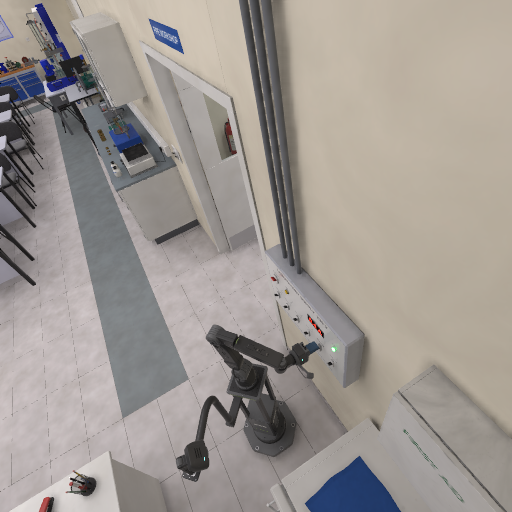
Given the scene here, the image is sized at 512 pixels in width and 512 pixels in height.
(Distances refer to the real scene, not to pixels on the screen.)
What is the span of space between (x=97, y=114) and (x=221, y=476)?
16.817 feet

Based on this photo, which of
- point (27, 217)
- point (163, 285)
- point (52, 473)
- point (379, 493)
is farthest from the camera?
point (27, 217)

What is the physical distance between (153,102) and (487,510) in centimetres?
335.5

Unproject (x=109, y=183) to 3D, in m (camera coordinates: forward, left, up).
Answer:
(5.342, 2.401, 1.188)

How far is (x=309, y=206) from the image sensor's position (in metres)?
1.14

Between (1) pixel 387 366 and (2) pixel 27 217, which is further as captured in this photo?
(2) pixel 27 217

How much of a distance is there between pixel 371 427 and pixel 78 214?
4.83 m

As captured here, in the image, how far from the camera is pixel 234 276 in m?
3.52

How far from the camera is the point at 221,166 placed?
119.92 inches

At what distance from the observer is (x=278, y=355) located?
139.4 cm

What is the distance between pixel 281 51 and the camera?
2.791 feet

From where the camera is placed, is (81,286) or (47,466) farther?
(81,286)

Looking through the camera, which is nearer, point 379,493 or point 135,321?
point 379,493

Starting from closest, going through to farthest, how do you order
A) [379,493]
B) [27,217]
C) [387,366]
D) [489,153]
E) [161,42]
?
[489,153]
[387,366]
[379,493]
[161,42]
[27,217]

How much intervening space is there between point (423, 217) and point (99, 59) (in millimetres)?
3071

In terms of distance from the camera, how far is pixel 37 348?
3.33 meters

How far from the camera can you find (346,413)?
2073 millimetres

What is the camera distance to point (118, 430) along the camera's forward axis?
2633mm

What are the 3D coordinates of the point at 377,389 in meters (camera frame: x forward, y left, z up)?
(1.388, -0.518, -0.569)

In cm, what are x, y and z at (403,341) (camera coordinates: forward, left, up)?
(100.0, -45.2, -26.2)

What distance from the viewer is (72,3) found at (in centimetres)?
545.3

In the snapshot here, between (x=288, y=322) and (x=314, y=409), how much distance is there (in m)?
0.74

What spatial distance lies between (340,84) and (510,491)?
3.138 feet
